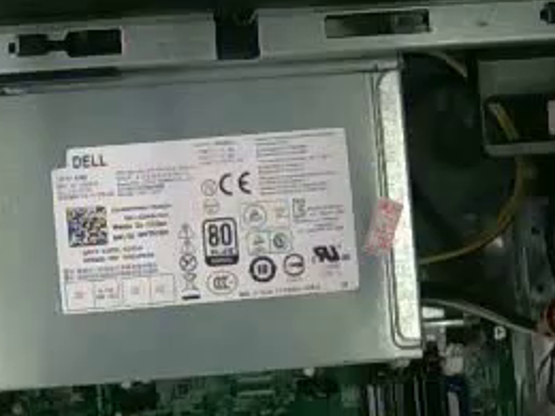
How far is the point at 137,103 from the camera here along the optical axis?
21.7 centimetres

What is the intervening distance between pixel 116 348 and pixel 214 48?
0.080 metres

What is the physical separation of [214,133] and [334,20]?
4.1cm

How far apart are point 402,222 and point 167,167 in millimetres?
63

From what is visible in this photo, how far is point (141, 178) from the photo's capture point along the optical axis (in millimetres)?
217

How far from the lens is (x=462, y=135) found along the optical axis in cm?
39.5

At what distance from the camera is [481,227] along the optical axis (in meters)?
0.393

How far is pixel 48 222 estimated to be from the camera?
0.211 meters

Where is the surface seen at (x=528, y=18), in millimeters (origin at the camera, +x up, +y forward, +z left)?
(48, 230, -63)

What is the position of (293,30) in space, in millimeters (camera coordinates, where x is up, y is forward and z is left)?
(45, 217, -4)

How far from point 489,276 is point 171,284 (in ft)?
0.693

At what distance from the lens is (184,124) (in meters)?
0.219

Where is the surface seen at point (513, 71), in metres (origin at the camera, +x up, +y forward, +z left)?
(0.037, 0.243, -0.062)

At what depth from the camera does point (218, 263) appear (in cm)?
22.1

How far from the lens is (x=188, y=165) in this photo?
0.220m

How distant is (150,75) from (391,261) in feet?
0.260

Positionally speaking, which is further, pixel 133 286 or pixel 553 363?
pixel 553 363

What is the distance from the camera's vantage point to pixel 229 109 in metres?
0.222

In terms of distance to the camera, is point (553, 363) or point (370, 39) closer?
point (370, 39)

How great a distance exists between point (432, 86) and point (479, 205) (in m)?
0.057
